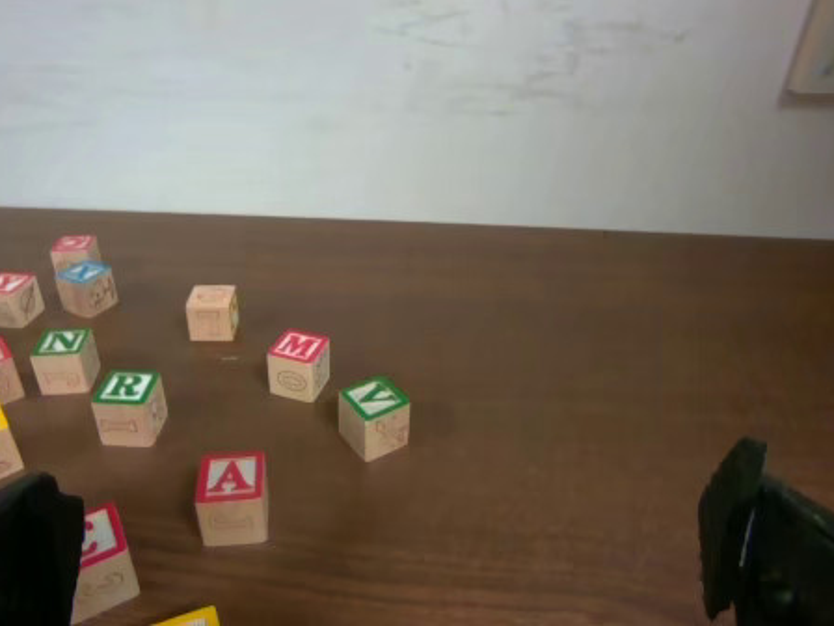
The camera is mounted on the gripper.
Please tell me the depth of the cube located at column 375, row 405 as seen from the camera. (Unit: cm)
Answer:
32.8
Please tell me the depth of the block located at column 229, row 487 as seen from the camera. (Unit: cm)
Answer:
27.8
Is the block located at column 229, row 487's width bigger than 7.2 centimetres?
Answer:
Nope
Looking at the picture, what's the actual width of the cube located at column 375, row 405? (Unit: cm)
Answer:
3.8
